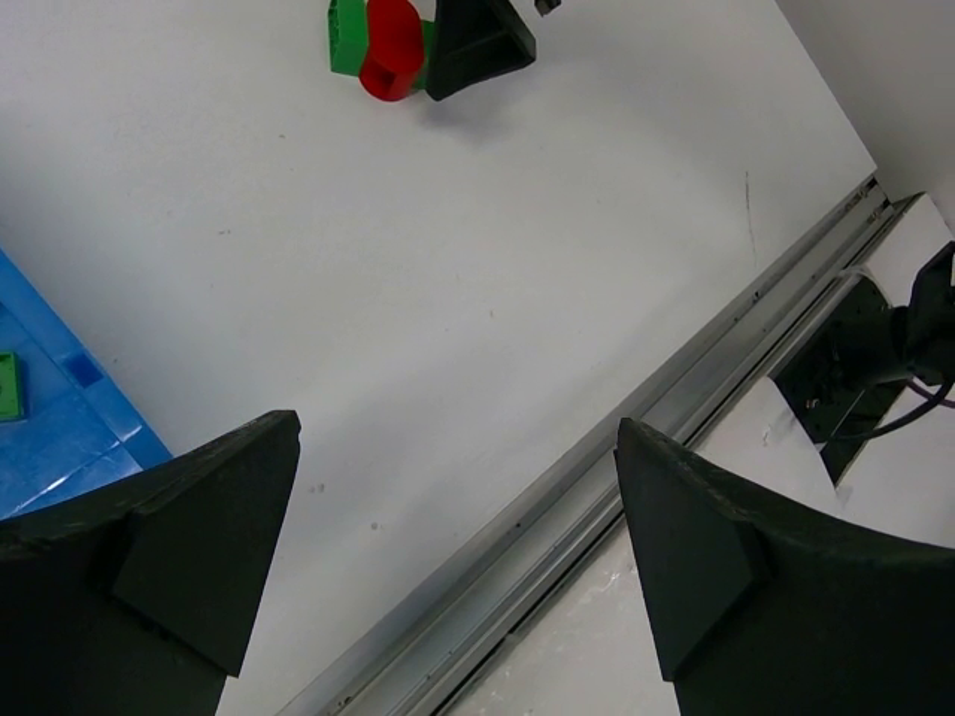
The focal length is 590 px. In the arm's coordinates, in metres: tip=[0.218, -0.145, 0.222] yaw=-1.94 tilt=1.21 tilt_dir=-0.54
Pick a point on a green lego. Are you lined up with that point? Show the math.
Green lego: at (11, 406)
Where the gripper would land, going straight down: (316, 488)
Gap right in the picture ~ -0.148 m
Gap up in the picture ~ 0.030 m
Picture right, in the arm's axes = (cos(yaw), sin(yaw)) = (cos(-1.94), sin(-1.94)) = (-0.361, -0.933)
Picture up, in the arm's axes = (-sin(yaw), cos(yaw)) = (0.933, -0.361)
Move = gap right * picture right + gap up * picture up = -0.148 * (-0.361, -0.933) + 0.030 * (0.933, -0.361) = (0.081, 0.127) m
New position = tip + move = (0.218, -0.145) + (0.081, 0.127) = (0.299, -0.018) m
Distance to move = sqrt(0.081**2 + 0.127**2) = 0.151 m
Lined up (within 0.02 m)? 0.151 >= 0.02, so no
